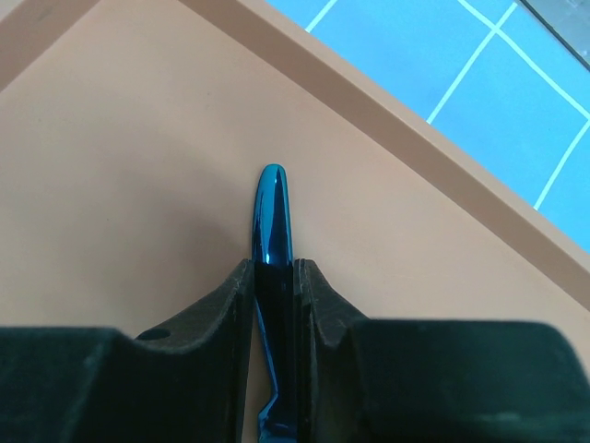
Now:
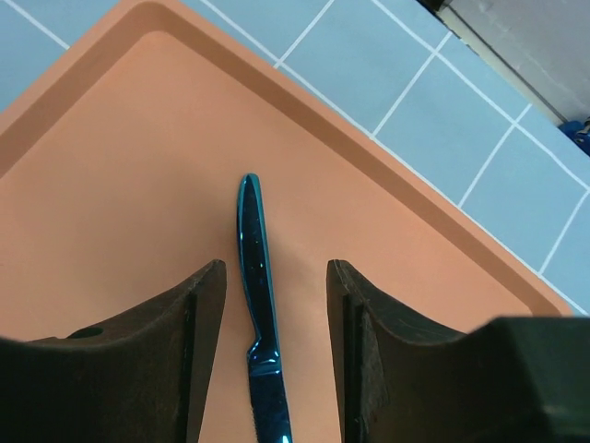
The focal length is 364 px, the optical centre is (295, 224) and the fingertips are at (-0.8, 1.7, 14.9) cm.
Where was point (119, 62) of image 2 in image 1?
[84, 20]
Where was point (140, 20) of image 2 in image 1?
out of view
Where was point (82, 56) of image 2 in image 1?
[21, 4]
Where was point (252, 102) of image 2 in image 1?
[270, 75]
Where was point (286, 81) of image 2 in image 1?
[310, 42]
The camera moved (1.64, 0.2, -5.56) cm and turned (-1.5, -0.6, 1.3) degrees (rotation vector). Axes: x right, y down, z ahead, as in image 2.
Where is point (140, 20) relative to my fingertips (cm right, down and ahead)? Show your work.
Match in image 1: out of view, so can't triangulate
Depth by eye ~ 20.7 cm
Right of the camera ~ -9.0 cm
Down from the camera ~ -11.8 cm
Offset = (right, down, depth) - fingertips = (-9.0, -11.8, 20.7) - (-0.8, 1.7, 14.9) = (-8.2, -13.5, 5.8) cm
Would closing now pinch that exact spot? no
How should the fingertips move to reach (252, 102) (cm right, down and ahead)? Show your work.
Match in image 1: (270, 75)
Lens distortion: small
Without the rotation = (270, 75) rotated by (1.5, 0.6, -1.3) degrees = (270, 64)
Parallax in y = 64 - 102 = -38 px
Pixels from centre = 64 - 224 = -160 px
Depth = (focal length * move down - pixels from centre * move ahead) / parallax = (364 * 0.2 - (-160) * (-5.56)) / (-38) = (72.8 - 889.6) / (-38) = -816.8 / (-38) = 21.5 cm
Right of the camera = (x - centre x) * depth / focal length = (252 - 295) * 21.5 / 364 = -2.5 cm
Down from the camera = (y - centre y) * depth / focal length = (102 - 224) * 21.5 / 364 = -7.2 cm
Offset = (right, down, depth) - fingertips = (-2.5, -7.2, 21.5) - (-0.8, 1.7, 14.9) = (-1.7, -8.9, 6.6) cm
Would closing now pinch that exact spot? no
